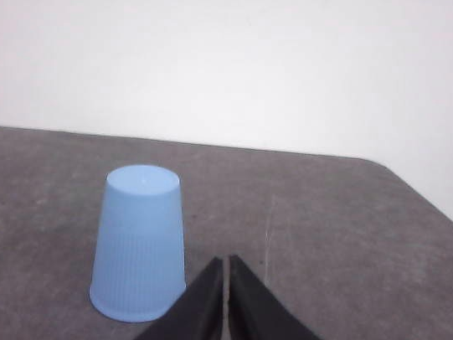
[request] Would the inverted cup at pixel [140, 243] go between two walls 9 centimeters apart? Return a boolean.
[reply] True
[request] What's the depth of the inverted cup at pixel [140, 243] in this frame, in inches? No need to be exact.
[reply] 11 inches
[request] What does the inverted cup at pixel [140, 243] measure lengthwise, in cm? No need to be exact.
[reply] 13 centimeters
